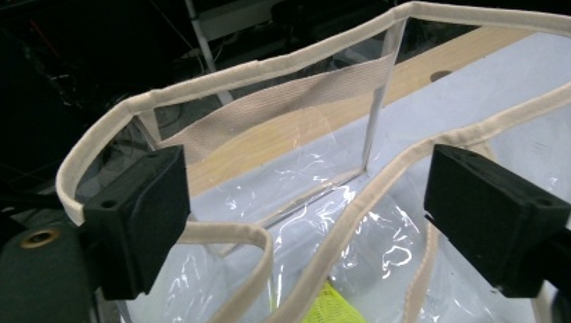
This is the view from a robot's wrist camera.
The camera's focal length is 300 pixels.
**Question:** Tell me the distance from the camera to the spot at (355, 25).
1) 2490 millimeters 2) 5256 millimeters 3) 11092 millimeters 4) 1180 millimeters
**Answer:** 4

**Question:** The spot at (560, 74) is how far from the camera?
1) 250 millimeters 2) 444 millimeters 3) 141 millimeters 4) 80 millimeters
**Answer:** 2

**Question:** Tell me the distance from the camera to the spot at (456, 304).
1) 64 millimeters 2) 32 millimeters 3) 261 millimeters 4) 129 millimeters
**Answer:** 3

